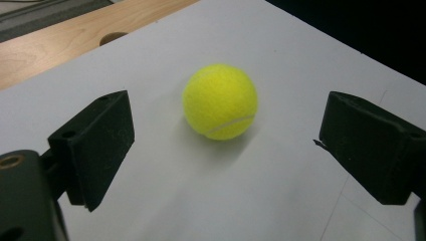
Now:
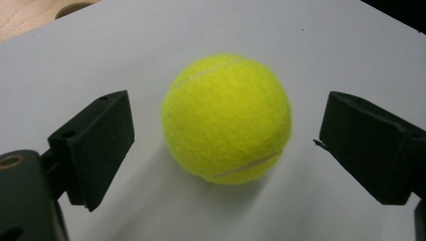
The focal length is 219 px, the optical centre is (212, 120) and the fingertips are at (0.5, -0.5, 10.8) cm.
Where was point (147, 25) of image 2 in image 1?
[165, 48]
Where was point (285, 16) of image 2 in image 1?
[264, 41]
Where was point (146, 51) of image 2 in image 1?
[165, 65]
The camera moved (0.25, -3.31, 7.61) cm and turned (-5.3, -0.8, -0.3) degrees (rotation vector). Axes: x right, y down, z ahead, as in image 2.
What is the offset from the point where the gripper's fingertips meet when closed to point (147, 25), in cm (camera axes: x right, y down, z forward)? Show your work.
In image 1: (165, 48)
Lens distortion: small
Corrected for the turn = (165, 48) rotated by (5.3, 0.8, 0.3) degrees = (167, 25)
Shift in x = 167 - 147 = 20 px
Pixels from centre = 167 - 212 = -45 px
Depth = (focal length × move right - pixels from centre × move ahead) / shift = (219 × 0.25 - (-45) × 7.61) / 20 = (54.75 - (-342.45)) / 20 = 397.2 / 20 = 19.9 cm
Right of the camera = (x - centre x) × depth / focal length = (147 - 212) × 19.9 / 219 = -5.9 cm
Down from the camera = (y - centre y) × depth / focal length = (25 - 120) × 19.9 / 219 = -8.6 cm
From the fingertips = (right, down, depth) - fingertips = (-5.9, -8.6, 19.9) - (0.5, -0.5, 10.8) = (-6.4, -8.1, 9.1) cm
Between the fingers? no
